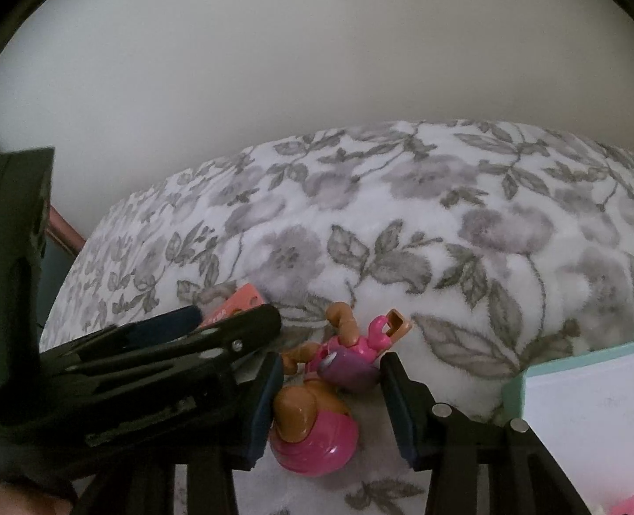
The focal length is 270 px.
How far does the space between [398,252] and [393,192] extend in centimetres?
5.9

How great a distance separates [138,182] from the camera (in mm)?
531

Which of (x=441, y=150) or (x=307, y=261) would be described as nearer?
(x=307, y=261)

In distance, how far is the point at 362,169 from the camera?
0.761ft

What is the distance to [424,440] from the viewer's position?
0.059 metres

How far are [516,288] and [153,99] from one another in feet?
1.807

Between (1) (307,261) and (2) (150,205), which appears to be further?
(2) (150,205)

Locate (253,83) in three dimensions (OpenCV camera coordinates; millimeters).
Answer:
(-89, -243, 310)

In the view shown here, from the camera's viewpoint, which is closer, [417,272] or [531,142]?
[417,272]

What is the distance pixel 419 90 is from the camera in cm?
25.9

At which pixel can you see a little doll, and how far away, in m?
[318, 400], 0.093 m

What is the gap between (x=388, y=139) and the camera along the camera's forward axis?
249 mm

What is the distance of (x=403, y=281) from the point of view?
151mm

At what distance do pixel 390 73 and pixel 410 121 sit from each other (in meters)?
0.068

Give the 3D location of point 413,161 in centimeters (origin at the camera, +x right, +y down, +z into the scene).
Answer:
(8.2, -8.5, 21.4)

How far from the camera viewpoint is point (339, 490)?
0.094 meters

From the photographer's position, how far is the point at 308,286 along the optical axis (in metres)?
0.175

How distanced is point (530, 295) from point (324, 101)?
315 millimetres
